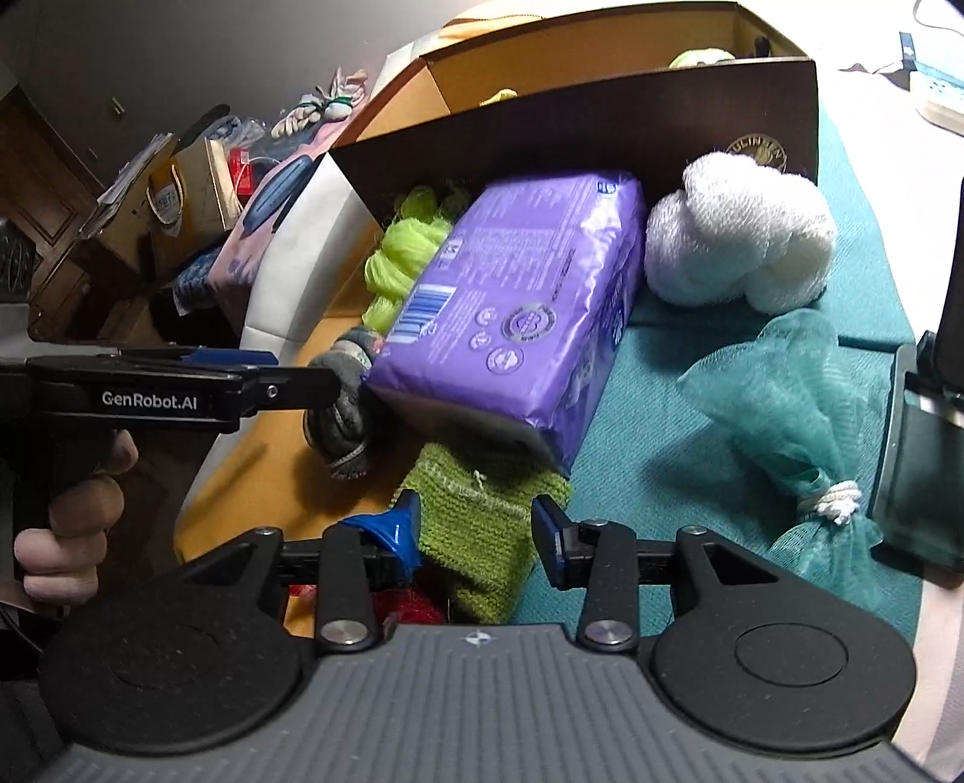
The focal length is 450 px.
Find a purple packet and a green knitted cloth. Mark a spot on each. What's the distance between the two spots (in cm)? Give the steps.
Purple packet: pixel (503, 341), depth ≈ 18.2 cm
Green knitted cloth: pixel (476, 496), depth ≈ 17.7 cm
Difference across the image ≈ 6.3 cm
Depth difference = 18.2 - 17.7 = 0.5 cm
Straight-line distance = sqrt(difference across the image^2 + depth difference^2) = sqrt(6.3^2 + 0.5^2) = 6.3 cm
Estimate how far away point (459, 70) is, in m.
0.376
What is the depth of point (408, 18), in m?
0.564
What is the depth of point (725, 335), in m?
0.208
